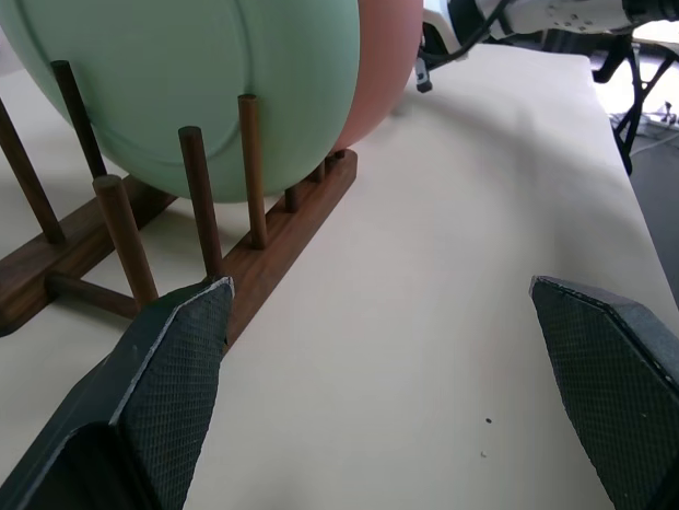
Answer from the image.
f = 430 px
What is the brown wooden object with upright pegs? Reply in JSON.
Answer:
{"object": "dish rack"}
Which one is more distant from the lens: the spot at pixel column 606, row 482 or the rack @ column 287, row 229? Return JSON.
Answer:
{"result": "rack @ column 287, row 229"}
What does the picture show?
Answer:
A robot gripper's two dark fingers reach over a white table beside a wooden rack holding plates, with part of another robot arm in the background.
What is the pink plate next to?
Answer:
The green plate
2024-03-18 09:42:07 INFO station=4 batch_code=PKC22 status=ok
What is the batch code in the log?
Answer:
The batch code is PKC22.
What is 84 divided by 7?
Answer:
84 divided by 7 is 12.
